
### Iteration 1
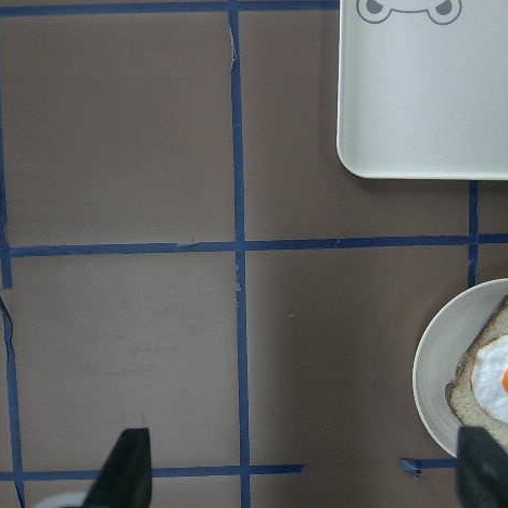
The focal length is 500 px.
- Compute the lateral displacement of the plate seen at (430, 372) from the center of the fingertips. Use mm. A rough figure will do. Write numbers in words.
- One hundred sixty millimetres right

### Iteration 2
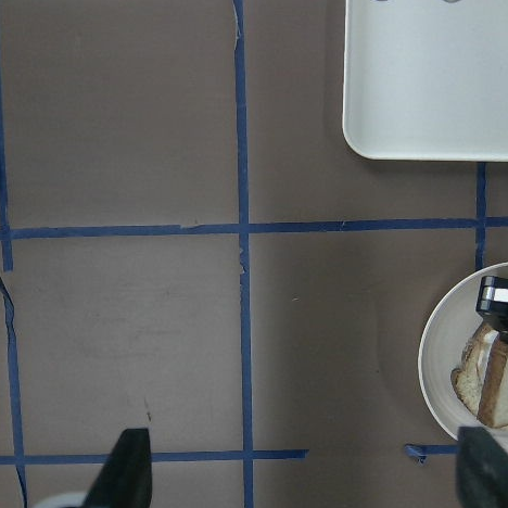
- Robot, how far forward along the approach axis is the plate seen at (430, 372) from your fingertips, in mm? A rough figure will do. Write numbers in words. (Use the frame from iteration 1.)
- Three hundred fifty-two millimetres

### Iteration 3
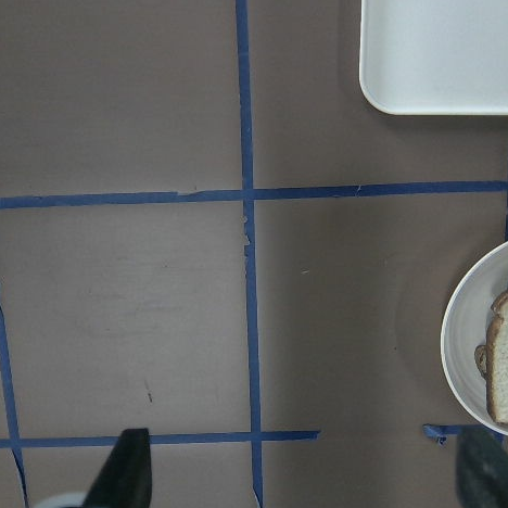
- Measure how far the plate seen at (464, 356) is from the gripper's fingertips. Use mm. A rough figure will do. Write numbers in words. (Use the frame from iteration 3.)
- Three hundred seventy millimetres
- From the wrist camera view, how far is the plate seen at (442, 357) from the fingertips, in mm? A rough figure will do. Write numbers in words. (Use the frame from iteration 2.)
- Three hundred ninety-nine millimetres
